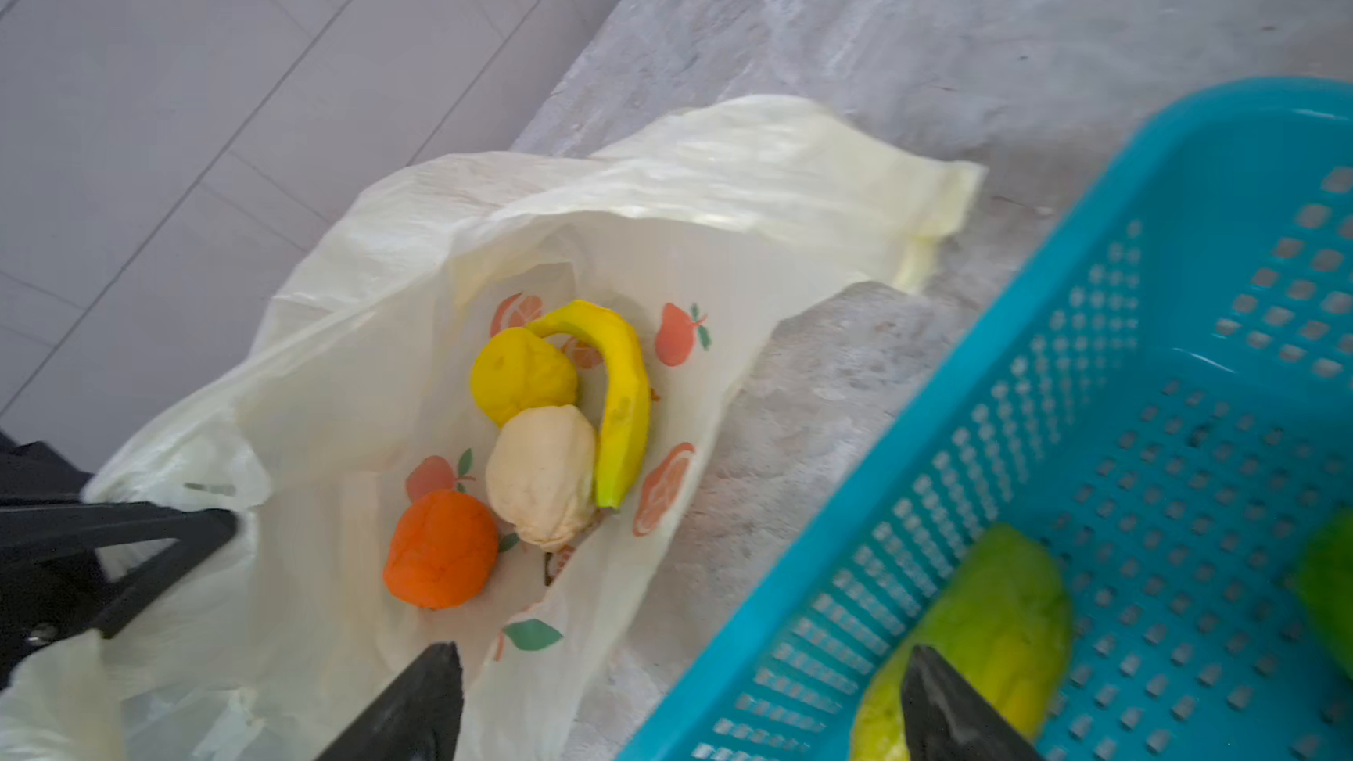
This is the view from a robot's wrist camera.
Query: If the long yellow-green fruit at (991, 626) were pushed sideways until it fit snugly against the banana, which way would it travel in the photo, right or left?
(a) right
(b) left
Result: (b)
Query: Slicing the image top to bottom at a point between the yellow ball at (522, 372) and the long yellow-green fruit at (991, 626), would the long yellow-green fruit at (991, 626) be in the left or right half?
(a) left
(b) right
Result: (b)
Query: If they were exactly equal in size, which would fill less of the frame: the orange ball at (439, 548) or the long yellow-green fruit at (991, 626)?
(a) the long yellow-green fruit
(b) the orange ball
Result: (b)
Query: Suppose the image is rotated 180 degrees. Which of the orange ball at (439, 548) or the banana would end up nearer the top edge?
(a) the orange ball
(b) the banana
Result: (a)
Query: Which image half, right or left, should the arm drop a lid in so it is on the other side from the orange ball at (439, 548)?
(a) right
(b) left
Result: (a)
